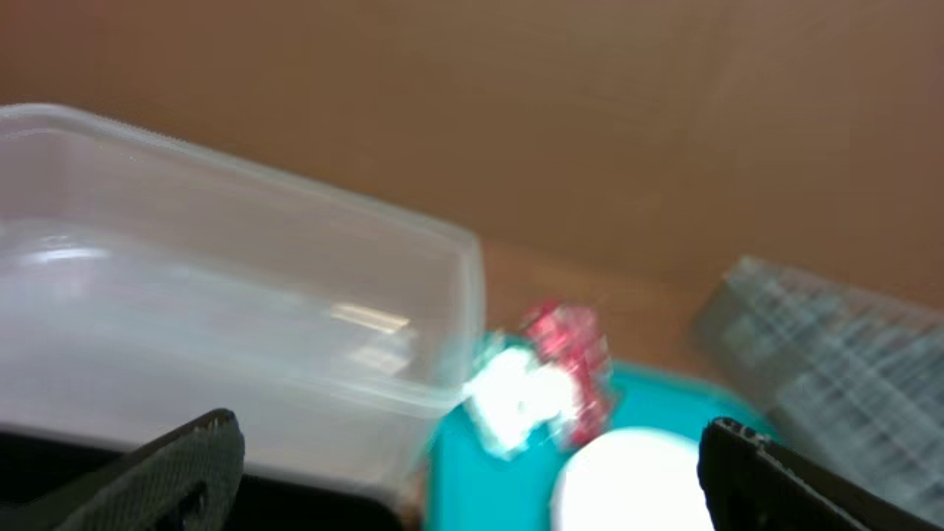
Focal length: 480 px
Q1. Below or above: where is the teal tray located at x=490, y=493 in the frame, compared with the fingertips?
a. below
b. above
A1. a

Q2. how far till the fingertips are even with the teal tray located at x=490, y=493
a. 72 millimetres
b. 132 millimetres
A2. b

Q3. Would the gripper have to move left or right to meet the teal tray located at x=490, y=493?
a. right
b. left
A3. a

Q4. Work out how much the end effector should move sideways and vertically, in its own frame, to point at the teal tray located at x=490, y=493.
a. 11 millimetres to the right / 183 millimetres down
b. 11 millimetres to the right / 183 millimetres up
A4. a

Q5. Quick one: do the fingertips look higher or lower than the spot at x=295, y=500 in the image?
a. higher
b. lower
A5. a

